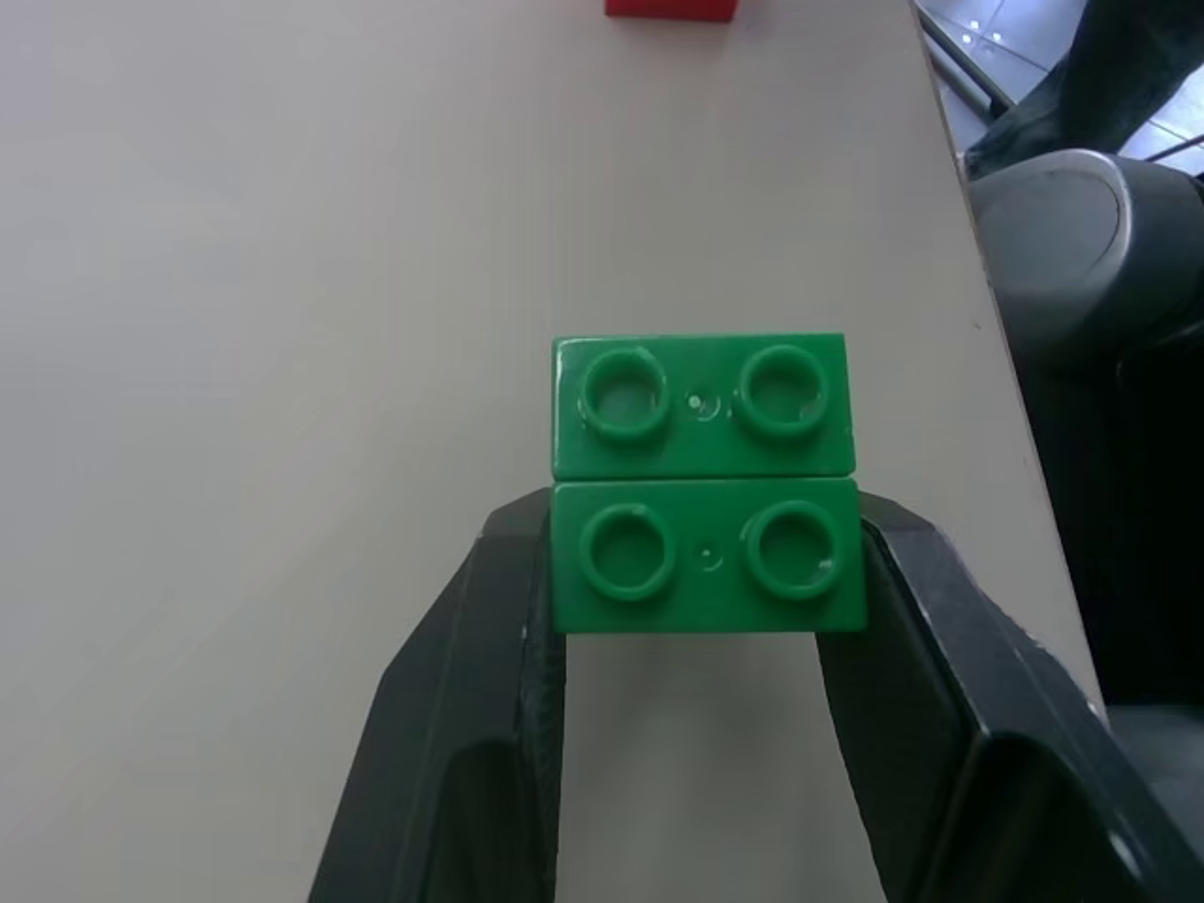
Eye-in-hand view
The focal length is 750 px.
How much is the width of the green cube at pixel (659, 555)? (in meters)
0.016 meters.
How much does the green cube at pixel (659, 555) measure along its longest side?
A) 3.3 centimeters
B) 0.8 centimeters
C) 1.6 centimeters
A) 3.3 centimeters
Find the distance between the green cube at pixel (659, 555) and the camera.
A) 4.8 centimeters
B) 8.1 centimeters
B) 8.1 centimeters
